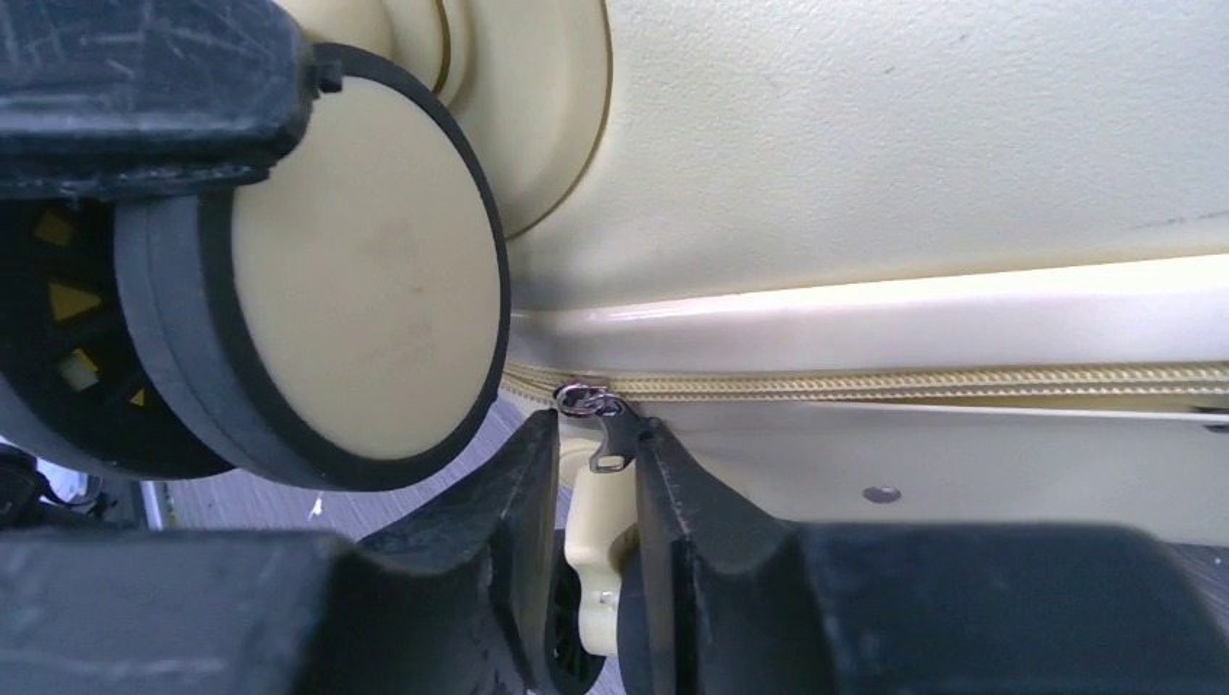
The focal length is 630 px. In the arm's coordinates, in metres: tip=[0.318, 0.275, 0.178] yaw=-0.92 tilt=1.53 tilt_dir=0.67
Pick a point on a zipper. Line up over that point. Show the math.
Zipper: pixel (1192, 377)
Spot straight below the gripper: (594, 431)
Error right in the picture: about 0.111 m
Error up in the picture: about -0.016 m (as if seen from straight overhead; perspective puts the point's pixel above the landing spot)
Picture right, in the arm's axes = (cos(yaw), sin(yaw)) = (cos(-0.92), sin(-0.92)) = (0.606, -0.796)
Picture up, in the arm's axes = (-sin(yaw), cos(yaw)) = (0.796, 0.606)
Move = error right * picture right + error up * picture up = 0.111 * (0.606, -0.796) + (-0.016) * (0.796, 0.606) = (0.055, -0.098) m
Goal = tip + move = (0.318, 0.275) + (0.055, -0.098) = (0.373, 0.177) m
Distance to move = sqrt(0.055^2 + (-0.098)^2) = 0.112 m
Lined up before moving (within 0.02 m)? 0.112 >= 0.02, so no
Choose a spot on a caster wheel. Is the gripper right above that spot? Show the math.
Caster wheel: pixel (313, 283)
Spot straight below the gripper: (594, 431)
Error right in the picture: about 0.000 m
Error up in the picture: about -0.026 m (as if seen from straight overhead; perspective puts the point's pixel above the landing spot)
Picture right, in the arm's axes = (cos(yaw), sin(yaw)) = (cos(-0.92), sin(-0.92)) = (0.606, -0.796)
Picture up, in the arm's axes = (-sin(yaw), cos(yaw)) = (0.796, 0.606)
Move = error right * picture right + error up * picture up = 0.000 * (0.606, -0.796) + (-0.026) * (0.796, 0.606) = (-0.021, -0.016) m
Goal = tip + move = (0.318, 0.275) + (-0.021, -0.016) = (0.297, 0.259) m
Distance to move = sqrt((-0.021)^2 + (-0.016)^2) = 0.026 m
Lined up (within 0.02 m)? 0.026 >= 0.02, so no
